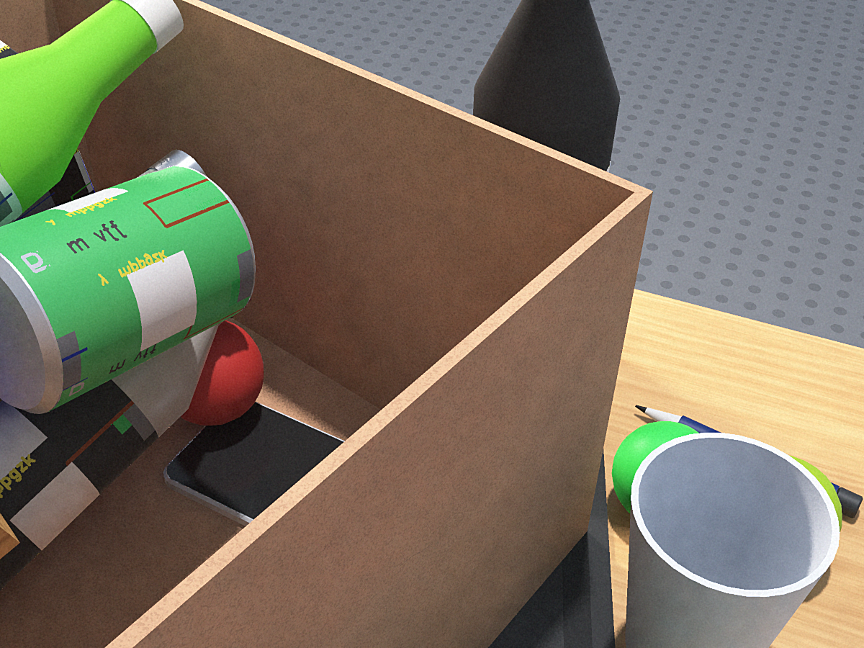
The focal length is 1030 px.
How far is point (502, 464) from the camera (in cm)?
40.6
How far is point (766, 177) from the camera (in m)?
2.037
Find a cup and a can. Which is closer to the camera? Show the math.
Cup: at (723, 538), depth: about 49.6 cm
Can: at (116, 283), depth: about 40.2 cm
Depths: 40.2 < 49.6
Answer: can
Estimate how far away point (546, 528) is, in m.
0.492
